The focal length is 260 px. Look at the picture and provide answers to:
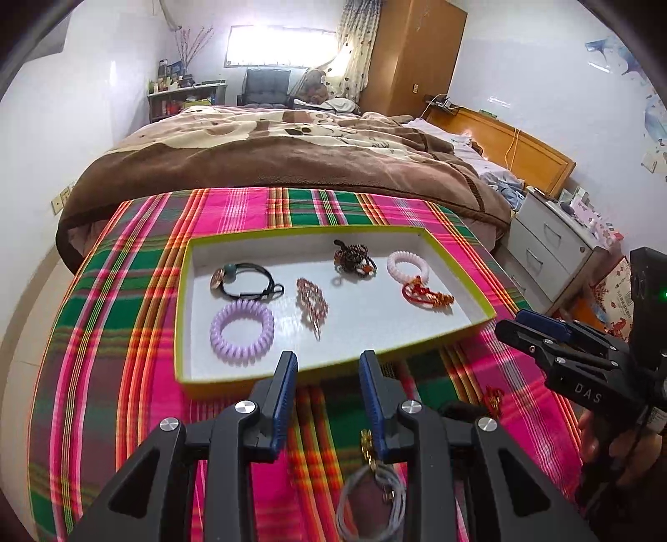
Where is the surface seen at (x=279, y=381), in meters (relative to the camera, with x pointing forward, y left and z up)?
(0.094, 0.020, -0.034)

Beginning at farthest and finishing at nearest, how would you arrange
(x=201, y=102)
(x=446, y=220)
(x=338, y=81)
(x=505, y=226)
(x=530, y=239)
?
1. (x=338, y=81)
2. (x=201, y=102)
3. (x=505, y=226)
4. (x=530, y=239)
5. (x=446, y=220)

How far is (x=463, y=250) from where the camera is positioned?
1.159ft

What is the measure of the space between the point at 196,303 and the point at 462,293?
0.891 ft

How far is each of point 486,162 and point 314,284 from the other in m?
1.48

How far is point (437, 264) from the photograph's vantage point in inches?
11.56

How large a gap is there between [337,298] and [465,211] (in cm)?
80.9

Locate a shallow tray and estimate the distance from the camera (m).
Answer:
[181,292], 0.177 m

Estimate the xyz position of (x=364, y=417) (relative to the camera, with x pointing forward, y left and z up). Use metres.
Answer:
(0.166, -0.024, -0.089)

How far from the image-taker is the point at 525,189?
1016mm

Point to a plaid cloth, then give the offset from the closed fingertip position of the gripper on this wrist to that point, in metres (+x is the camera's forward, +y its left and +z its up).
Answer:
[125,259], offset (0.093, 0.235, 0.072)

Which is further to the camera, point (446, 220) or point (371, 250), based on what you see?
point (446, 220)

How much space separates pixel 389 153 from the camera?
935 millimetres

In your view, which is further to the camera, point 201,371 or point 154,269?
point 154,269

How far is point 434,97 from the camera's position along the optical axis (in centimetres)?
158.9

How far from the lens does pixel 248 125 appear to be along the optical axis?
2.714 feet

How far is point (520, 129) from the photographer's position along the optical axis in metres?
1.03

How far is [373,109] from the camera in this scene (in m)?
1.99

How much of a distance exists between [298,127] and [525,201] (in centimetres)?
101.2
